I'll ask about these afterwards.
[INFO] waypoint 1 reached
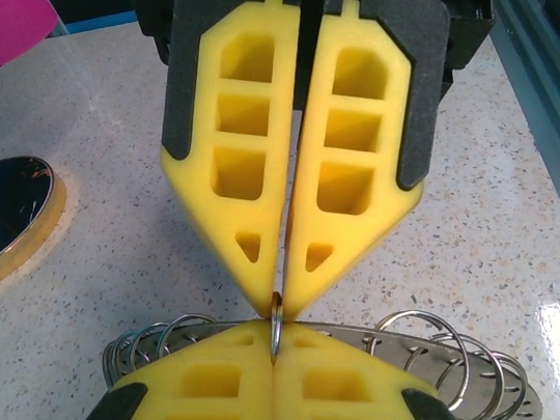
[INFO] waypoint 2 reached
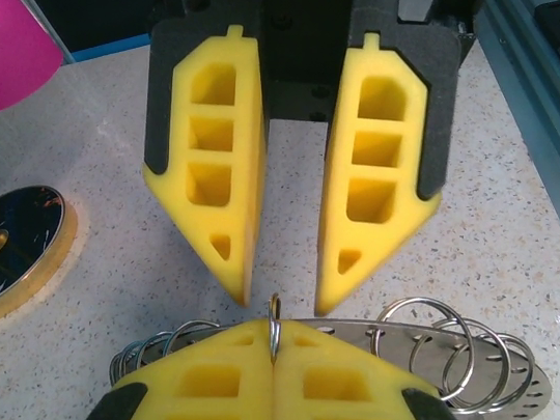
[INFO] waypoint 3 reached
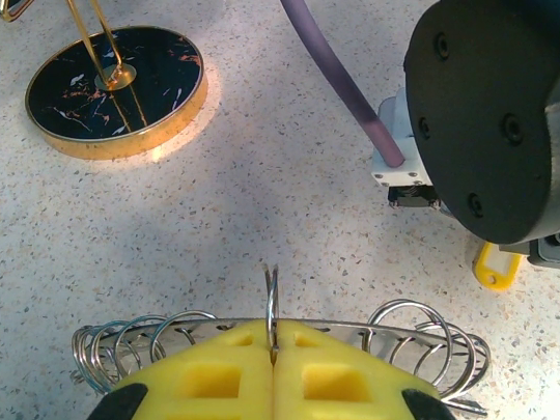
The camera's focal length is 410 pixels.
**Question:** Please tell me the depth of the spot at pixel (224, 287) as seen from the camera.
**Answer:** 10.1 in

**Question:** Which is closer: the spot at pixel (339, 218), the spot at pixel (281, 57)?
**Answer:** The spot at pixel (339, 218)

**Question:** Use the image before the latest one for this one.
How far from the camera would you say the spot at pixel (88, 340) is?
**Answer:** 11.8 in

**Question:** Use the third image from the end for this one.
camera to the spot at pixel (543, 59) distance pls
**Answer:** 14.1 in

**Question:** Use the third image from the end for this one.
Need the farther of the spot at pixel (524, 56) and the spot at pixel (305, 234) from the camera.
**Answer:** The spot at pixel (524, 56)

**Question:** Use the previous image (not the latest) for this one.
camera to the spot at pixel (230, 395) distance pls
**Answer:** 2.9 in

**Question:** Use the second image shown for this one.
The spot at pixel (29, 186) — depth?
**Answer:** 18.2 in

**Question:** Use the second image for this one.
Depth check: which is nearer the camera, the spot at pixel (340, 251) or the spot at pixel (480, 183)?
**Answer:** The spot at pixel (340, 251)

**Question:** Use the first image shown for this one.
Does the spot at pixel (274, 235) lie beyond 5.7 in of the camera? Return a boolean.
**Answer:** False

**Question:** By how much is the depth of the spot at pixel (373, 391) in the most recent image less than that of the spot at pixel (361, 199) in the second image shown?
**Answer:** 1.3 in

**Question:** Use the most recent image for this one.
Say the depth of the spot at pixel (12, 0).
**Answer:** 17.8 in

